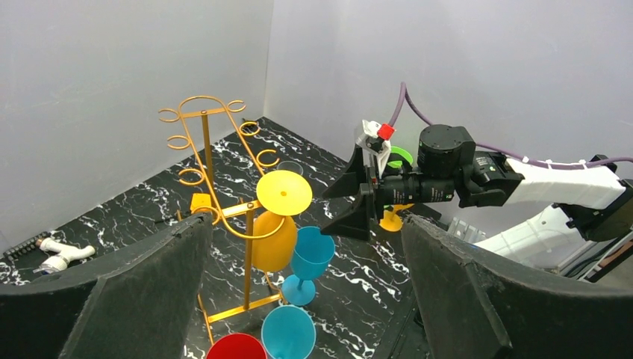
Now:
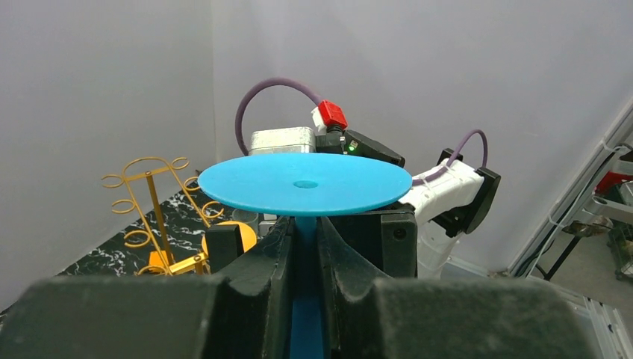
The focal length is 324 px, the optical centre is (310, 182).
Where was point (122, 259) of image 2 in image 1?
[166, 196]
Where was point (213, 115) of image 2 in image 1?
[266, 63]
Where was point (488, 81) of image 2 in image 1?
[590, 56]
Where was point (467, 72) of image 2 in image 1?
[566, 42]
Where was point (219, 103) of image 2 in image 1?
[275, 51]
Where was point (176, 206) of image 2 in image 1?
[220, 152]
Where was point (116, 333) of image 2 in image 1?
on the gripper
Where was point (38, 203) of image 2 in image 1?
[94, 130]
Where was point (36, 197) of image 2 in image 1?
[94, 124]
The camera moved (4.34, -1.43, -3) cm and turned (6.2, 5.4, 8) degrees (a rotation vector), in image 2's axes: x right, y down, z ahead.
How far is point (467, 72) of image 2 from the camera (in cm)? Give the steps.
Same point in image 1: (566, 42)
Lens distortion: small
Corrected for the turn = (566, 42) rotated by (-6.2, -5.4, -8) degrees = (494, 61)
Parallax in x = 494 - 467 = 27 px
Pixels from centre = 494 - 310 = 184 px
Depth = (focal length * move right - pixels from centre * move ahead) / parallax = (324 * 4.34 - 184 * (-3)) / 27 = (1406.16 - (-552)) / 27 = 1958.16 / 27 = 72.5 cm
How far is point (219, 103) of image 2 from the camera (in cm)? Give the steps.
Same point in image 1: (275, 51)
Lens distortion: small
Corrected for the turn = (275, 51) rotated by (-6.2, -5.4, -8) degrees = (230, 96)
Parallax in x = 230 - 219 = 11 px
Pixels from centre = 230 - 310 = -80 px
Depth = (focal length * move right - pixels from centre * move ahead) / parallax = (324 * 4.34 - (-80) * (-3)) / 11 = (1406.16 - 240) / 11 = 1166.16 / 11 = 106.0 cm
